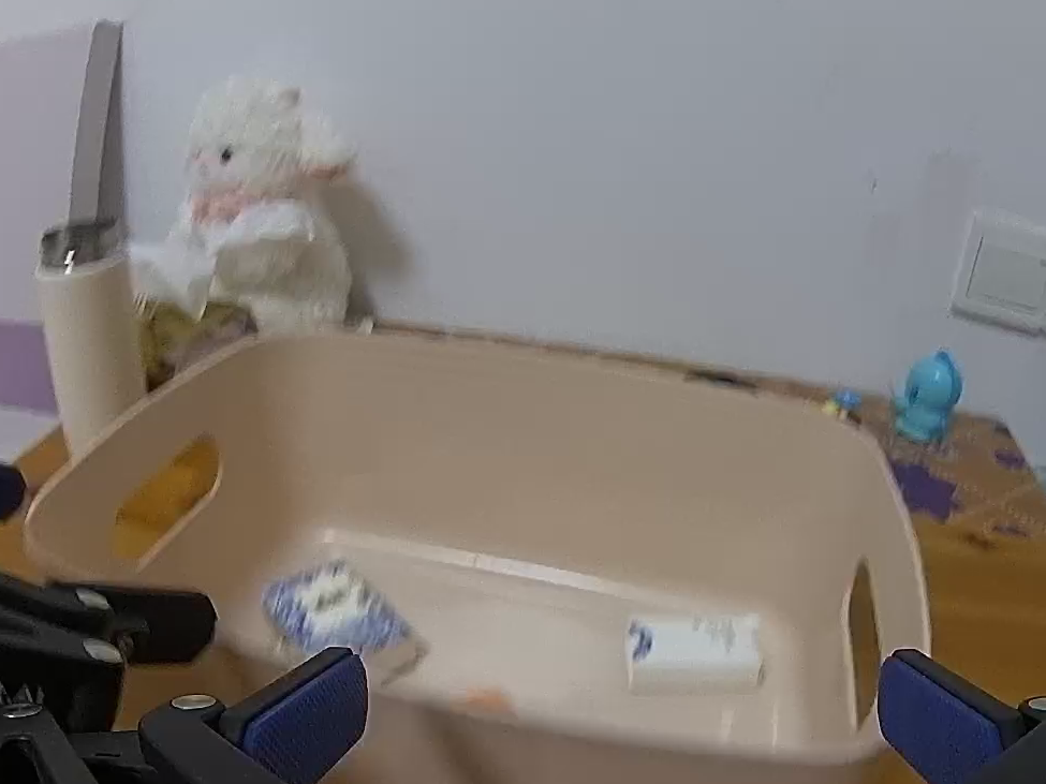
The span of the white pack along its longest direction is 63 millimetres.
The box has a depth from the camera of 338 millimetres.
In this image, the depth of the white pack is roughly 358 millimetres.
